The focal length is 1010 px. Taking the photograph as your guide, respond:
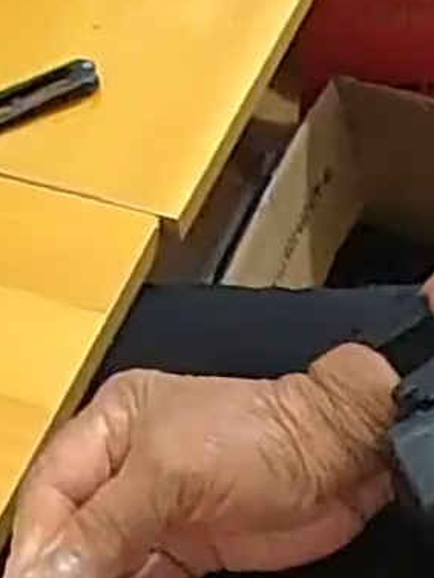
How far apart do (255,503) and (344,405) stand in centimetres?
4.1

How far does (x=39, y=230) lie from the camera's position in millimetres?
439

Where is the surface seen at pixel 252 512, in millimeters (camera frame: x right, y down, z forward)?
(11, 70, 310)

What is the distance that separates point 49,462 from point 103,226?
0.14 m

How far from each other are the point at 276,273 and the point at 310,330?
0.44 metres

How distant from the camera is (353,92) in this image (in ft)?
2.92

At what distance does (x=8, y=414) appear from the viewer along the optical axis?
38.1 centimetres

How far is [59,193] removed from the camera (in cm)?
44.9

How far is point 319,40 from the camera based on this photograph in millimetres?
915

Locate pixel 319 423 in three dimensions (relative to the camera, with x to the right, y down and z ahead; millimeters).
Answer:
(32, 42, 312)

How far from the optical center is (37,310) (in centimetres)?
41.0

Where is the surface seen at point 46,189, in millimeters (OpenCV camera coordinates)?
(-74, -43, 452)

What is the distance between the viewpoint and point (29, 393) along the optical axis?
0.39 metres

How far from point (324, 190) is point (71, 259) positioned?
1.812 feet

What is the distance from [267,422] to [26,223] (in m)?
0.17

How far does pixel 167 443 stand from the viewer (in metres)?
0.31

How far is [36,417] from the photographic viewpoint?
379mm
